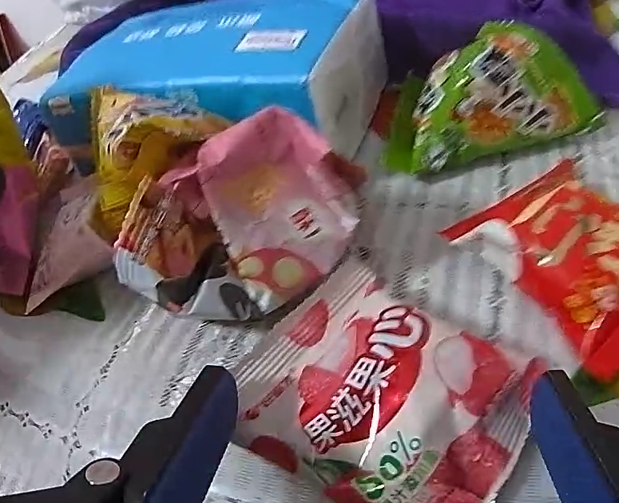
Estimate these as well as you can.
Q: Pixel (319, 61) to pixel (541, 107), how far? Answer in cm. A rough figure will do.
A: 9cm
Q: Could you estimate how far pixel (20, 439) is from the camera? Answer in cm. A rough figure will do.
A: 15cm
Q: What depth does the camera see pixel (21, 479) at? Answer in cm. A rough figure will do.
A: 14cm
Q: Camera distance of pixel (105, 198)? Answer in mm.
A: 171mm
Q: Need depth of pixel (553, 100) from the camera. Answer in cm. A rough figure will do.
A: 17cm
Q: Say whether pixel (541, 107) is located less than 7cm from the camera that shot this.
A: no
